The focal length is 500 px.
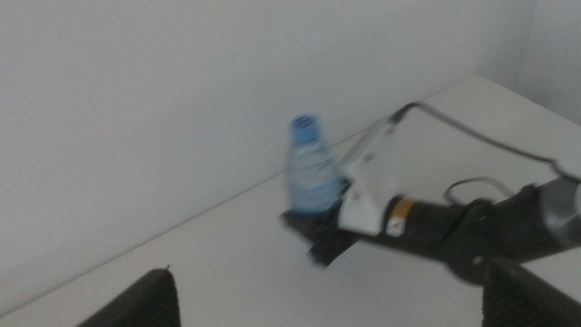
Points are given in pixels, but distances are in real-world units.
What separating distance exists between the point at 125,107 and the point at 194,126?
0.307 feet

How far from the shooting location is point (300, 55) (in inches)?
26.27

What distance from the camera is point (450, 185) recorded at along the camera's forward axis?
2.332 feet

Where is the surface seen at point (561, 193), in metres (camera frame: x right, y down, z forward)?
(0.206, 0.023, 0.373)

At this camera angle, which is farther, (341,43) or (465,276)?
(341,43)

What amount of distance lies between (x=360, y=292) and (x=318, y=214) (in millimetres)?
124

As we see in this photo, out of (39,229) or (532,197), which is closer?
(532,197)

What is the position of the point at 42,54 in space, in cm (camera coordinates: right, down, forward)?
(-23.2, -10.2, 48.7)

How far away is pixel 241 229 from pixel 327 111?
21.9 cm

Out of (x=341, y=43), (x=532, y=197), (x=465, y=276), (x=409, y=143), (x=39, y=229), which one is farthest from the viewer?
(x=409, y=143)

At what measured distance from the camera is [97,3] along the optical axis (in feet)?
1.60

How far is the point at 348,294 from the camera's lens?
600 mm

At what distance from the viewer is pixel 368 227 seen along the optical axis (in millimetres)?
515

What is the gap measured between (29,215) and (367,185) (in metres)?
0.38

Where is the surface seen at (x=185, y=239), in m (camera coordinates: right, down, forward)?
(-0.143, 0.103, 0.689)

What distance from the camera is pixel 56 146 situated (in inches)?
21.52

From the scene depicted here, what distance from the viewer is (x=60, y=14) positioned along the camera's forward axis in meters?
0.48

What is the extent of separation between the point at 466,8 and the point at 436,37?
0.07m

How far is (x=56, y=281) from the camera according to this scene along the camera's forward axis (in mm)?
646

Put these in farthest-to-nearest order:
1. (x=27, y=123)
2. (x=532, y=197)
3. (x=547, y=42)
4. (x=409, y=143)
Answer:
(x=547, y=42)
(x=409, y=143)
(x=27, y=123)
(x=532, y=197)

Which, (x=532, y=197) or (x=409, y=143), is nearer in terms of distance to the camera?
(x=532, y=197)

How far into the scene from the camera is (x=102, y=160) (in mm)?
587

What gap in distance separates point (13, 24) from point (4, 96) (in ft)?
0.23
